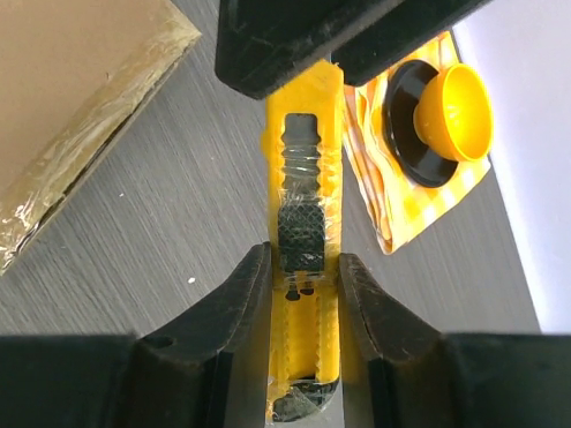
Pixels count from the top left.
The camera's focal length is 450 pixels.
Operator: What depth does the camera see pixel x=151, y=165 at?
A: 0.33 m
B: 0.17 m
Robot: A
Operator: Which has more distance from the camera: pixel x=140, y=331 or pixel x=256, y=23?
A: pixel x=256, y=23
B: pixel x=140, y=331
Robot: B
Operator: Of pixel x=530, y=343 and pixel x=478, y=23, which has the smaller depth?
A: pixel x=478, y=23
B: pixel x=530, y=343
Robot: B
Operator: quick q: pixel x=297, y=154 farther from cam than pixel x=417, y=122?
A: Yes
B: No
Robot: B
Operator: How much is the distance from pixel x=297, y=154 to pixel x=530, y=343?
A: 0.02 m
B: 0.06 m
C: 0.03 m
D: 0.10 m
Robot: D
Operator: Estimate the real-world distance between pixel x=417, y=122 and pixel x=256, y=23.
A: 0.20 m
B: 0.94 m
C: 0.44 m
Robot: C
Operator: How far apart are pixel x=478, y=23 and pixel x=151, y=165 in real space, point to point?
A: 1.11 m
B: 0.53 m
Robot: B
